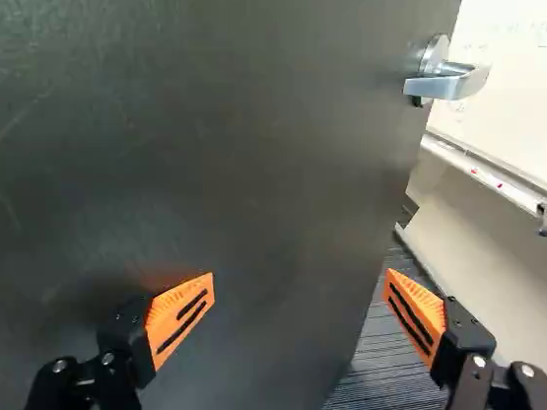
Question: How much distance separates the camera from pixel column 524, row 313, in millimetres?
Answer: Estimated at 731 mm.

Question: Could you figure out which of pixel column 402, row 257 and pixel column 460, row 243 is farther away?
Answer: Probably pixel column 402, row 257.

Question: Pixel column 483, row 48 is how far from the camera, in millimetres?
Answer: Roughly 789 mm from the viewpoint.

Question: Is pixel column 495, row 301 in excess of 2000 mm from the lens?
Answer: nope

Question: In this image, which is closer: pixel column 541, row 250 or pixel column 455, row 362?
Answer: pixel column 455, row 362

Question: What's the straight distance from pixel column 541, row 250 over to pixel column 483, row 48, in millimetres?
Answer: The distance is about 725 mm.

